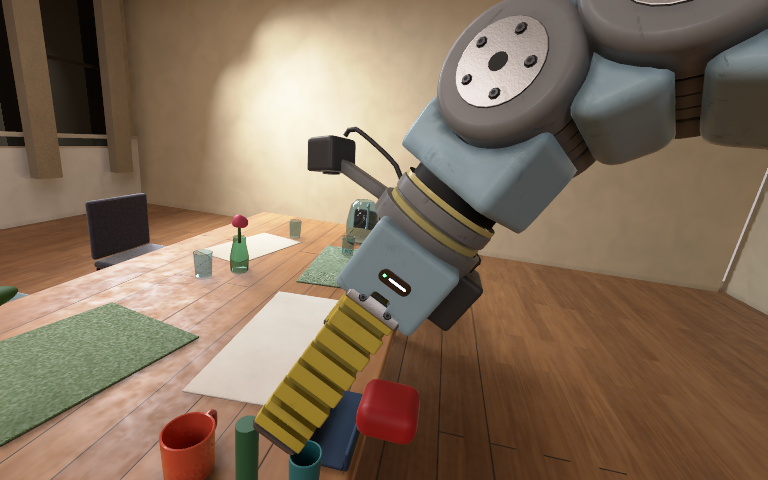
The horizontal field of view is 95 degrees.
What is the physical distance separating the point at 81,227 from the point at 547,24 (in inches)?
218.17

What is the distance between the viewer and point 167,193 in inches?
221.85

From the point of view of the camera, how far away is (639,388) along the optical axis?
238.1 centimetres

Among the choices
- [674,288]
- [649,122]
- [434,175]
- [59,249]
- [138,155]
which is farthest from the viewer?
[138,155]

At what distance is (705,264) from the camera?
4519 mm

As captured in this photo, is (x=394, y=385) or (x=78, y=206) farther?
(x=78, y=206)

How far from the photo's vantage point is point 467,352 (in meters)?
2.572

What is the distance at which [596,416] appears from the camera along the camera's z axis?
2.071 meters

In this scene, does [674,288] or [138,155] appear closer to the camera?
[674,288]

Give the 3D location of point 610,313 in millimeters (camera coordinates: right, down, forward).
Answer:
(2265, 735, 3532)

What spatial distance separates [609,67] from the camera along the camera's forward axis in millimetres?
136

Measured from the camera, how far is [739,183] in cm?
423.1

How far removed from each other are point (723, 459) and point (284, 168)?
202.62 inches

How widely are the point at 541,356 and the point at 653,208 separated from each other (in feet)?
10.344

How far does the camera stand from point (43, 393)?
0.793m

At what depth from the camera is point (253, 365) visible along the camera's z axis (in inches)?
38.15

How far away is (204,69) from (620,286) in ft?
20.587

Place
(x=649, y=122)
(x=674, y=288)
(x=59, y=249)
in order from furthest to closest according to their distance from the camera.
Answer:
(x=674, y=288) → (x=59, y=249) → (x=649, y=122)

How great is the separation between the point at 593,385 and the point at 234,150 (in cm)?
517.6

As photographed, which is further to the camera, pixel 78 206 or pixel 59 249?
pixel 78 206

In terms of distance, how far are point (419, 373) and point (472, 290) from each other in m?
2.240

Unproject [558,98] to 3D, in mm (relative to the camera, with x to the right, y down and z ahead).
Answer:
(69, -56, 140)

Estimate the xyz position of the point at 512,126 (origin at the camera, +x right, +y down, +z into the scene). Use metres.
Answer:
(0.054, -0.048, 0.149)
